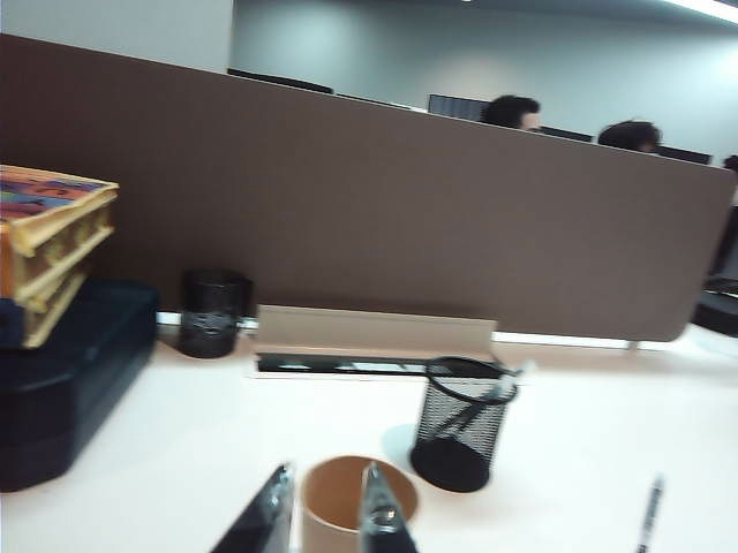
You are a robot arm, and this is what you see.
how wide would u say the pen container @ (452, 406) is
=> 2.8 in.
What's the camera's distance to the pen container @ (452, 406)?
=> 18.5 in.
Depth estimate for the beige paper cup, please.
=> 13.8 in.
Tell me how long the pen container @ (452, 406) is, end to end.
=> 5.0 in.
